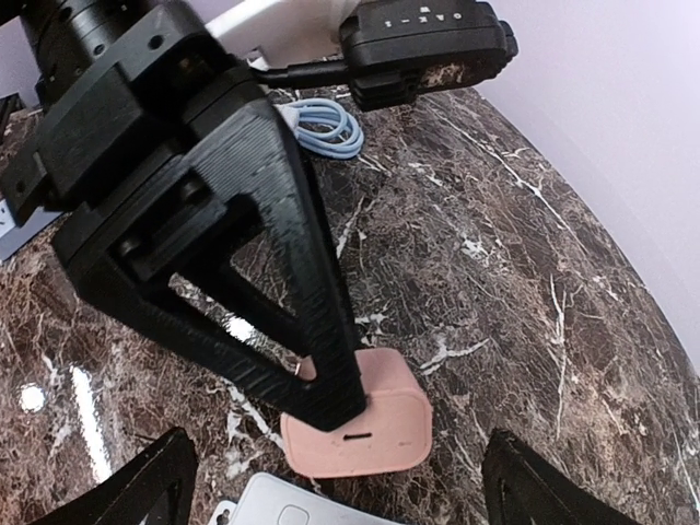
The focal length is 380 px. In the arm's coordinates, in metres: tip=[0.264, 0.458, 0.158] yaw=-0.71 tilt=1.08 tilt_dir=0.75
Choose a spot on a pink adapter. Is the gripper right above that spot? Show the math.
Pink adapter: pixel (387, 438)
Going straight down, the gripper lands at: (339, 454)
Offset right in the picture: about 0.013 m
Offset up in the picture: about 0.005 m
Picture right, in the arm's axes = (cos(yaw), sin(yaw)) = (cos(-0.71), sin(-0.71)) = (0.758, -0.652)
Picture up, in the arm's axes = (-sin(yaw), cos(yaw)) = (0.652, 0.758)
Move = offset right * picture right + offset up * picture up = 0.013 * (0.758, -0.652) + 0.005 * (0.652, 0.758) = (0.013, -0.005) m
Goal = tip + move = (0.264, 0.458) + (0.013, -0.005) = (0.277, 0.453) m
Distance to move = sqrt(0.013^2 + (-0.005)^2) = 0.014 m
Lined up (within 0.02 m)? 0.014 < 0.02, so yes
